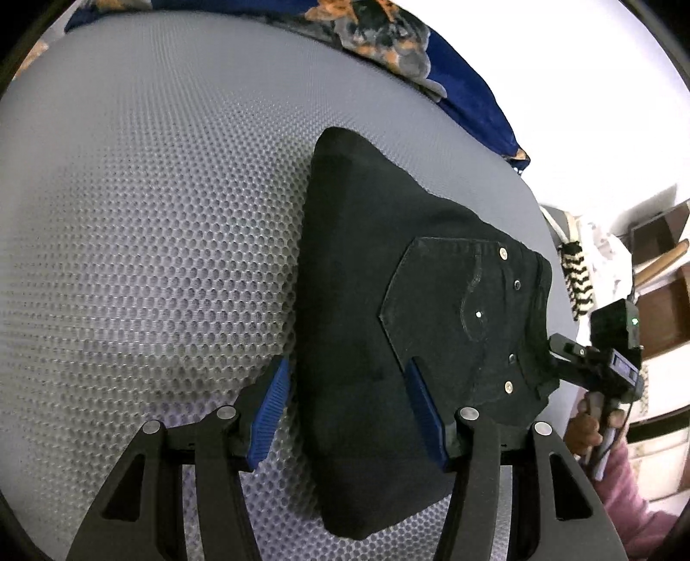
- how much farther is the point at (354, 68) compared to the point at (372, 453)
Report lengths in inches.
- About 7 inches
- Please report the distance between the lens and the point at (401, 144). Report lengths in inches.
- About 11 inches
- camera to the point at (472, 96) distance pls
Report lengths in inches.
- About 14 inches
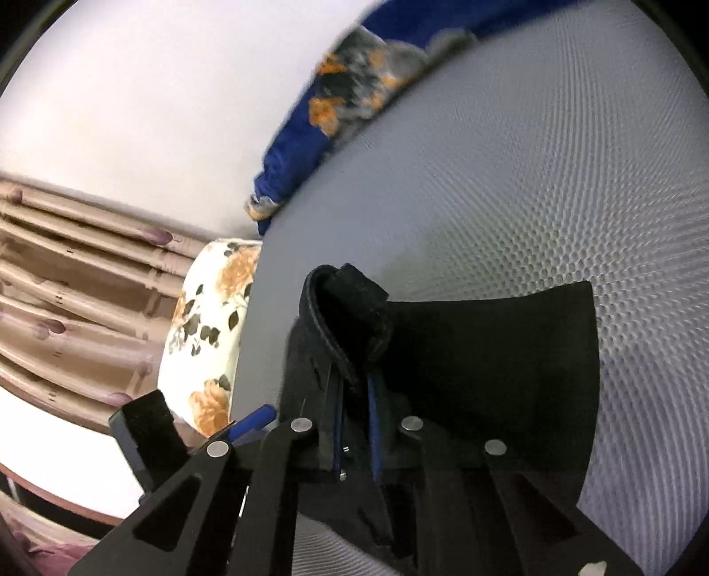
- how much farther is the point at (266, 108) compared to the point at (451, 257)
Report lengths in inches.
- About 10 inches
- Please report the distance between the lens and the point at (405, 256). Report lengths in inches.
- About 9 inches
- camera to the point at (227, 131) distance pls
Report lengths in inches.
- About 20 inches
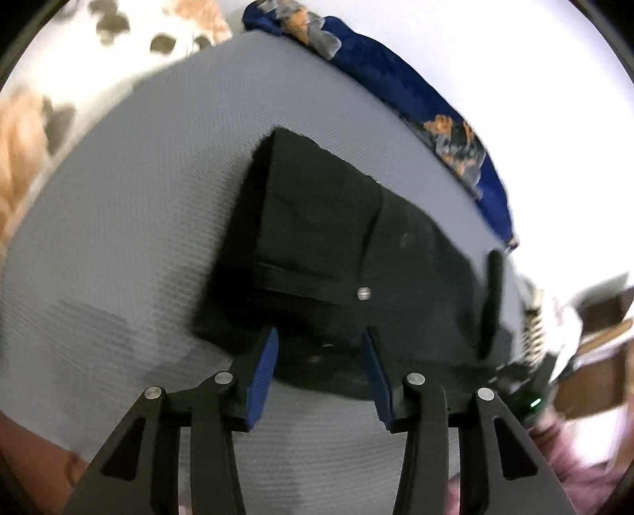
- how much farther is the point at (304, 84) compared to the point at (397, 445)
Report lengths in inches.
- About 3 inches
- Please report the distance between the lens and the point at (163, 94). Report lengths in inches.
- About 7 inches
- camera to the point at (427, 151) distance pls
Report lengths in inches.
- About 19 inches
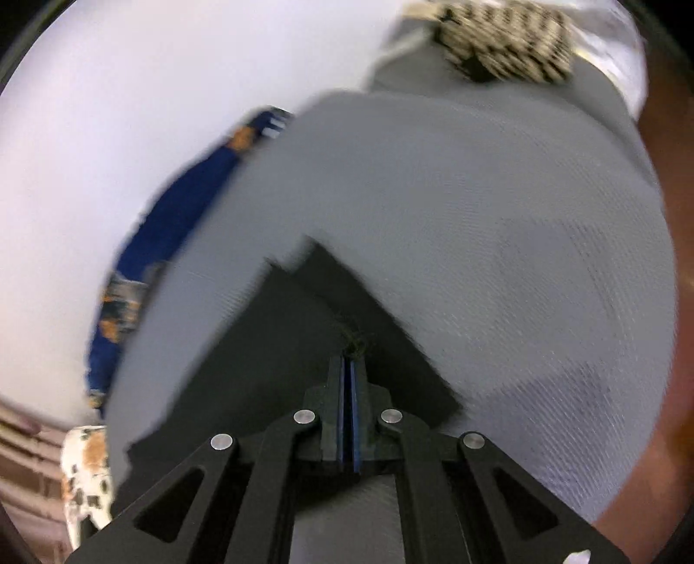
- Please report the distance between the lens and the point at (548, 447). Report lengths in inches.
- About 3 inches
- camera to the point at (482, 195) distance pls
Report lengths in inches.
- About 6 inches
